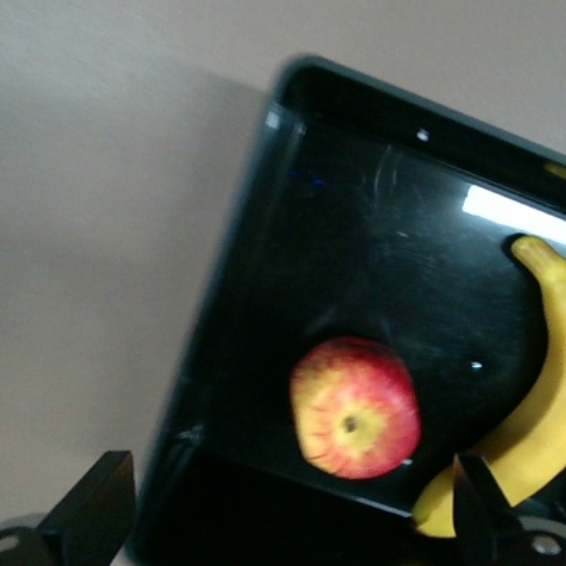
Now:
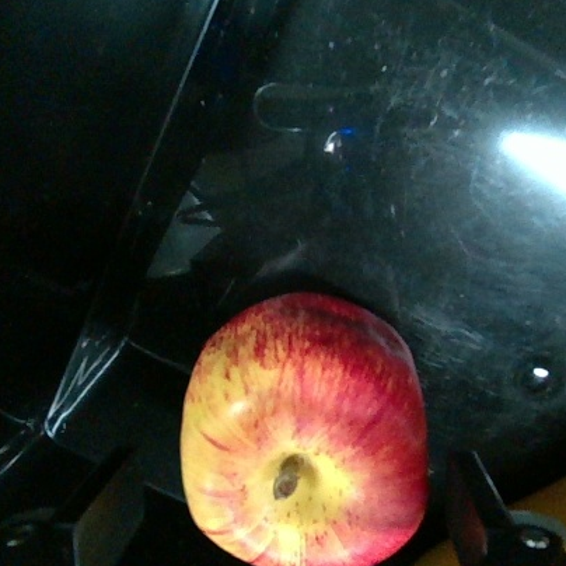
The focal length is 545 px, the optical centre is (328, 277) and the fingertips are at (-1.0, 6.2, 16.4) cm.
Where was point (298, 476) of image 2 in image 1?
[356, 421]
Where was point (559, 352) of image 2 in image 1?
[482, 352]
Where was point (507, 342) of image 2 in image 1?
[454, 350]
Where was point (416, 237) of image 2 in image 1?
[395, 300]
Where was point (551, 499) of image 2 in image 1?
[492, 438]
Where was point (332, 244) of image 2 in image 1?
[350, 308]
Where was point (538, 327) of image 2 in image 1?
[468, 339]
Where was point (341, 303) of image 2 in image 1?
[361, 339]
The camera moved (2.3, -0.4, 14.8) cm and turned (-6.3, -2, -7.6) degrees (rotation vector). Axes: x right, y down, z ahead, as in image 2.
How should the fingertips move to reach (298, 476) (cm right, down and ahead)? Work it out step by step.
Match in image 1: (356, 421)
Lens distortion: small
With the camera's turn undone = (356, 421) rotated by (6.3, 2, 7.6) degrees = (359, 362)
Parallax in y = 362 - 476 = -114 px
Pixels from centre = 362 - 277 = 85 px
Depth = (focal length · move down - pixels from centre · move ahead) / parallax = (545 · (-0.4) - 85 · 14.8) / (-114) = (-218 - 1258) / (-114) = -1476 / (-114) = 12.9 cm
Right of the camera = (x - centre x) · depth / focal length = (298 - 328) · 12.9 / 545 = -0.7 cm
Down from the camera = (y - centre y) · depth / focal length = (476 - 277) · 12.9 / 545 = 4.7 cm
Offset = (right, down, depth) - fingertips = (-0.7, 4.7, 12.9) - (-1.0, 6.2, 16.4) = (0.3, -1.5, -3.5) cm
Between the fingers? maybe
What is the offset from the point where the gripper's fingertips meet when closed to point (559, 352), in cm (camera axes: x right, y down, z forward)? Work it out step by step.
Match in image 1: (482, 352)
Lens distortion: small
With the camera's turn undone = (482, 352) rotated by (6.3, 2, 7.6) degrees = (494, 313)
Parallax in x = 494 - 559 = -65 px
Pixels from centre = 494 - 328 = 166 px
Depth = (focal length · move right - pixels from centre · move ahead) / parallax = (545 · 2.3 - 166 · 14.8) / (-65) = (1253.5 - 2456.8) / (-65) = -1203.3 / (-65) = 18.5 cm
Right of the camera = (x - centre x) · depth / focal length = (559 - 328) · 18.5 / 545 = 7.8 cm
Down from the camera = (y - centre y) · depth / focal length = (352 - 277) · 18.5 / 545 = 2.5 cm
Offset = (right, down, depth) - fingertips = (7.8, 2.5, 18.5) - (-1.0, 6.2, 16.4) = (8.8, -3.7, 2.1) cm
Between the fingers? no
